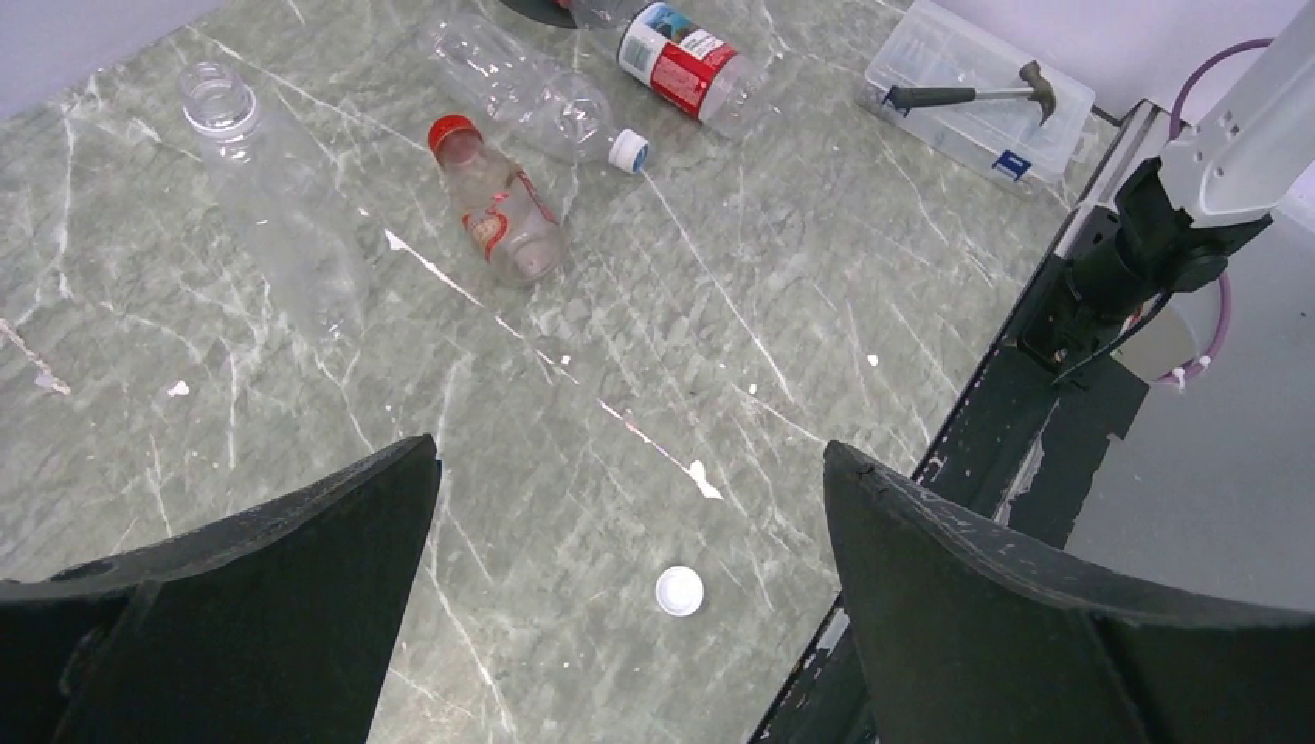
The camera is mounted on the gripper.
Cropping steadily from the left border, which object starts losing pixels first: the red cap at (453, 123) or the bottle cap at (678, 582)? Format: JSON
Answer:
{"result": "the red cap"}
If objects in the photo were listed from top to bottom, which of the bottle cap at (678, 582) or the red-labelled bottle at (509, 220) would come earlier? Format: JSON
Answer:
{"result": "the red-labelled bottle"}
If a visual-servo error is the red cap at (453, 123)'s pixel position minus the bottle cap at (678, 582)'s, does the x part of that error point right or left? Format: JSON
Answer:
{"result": "left"}
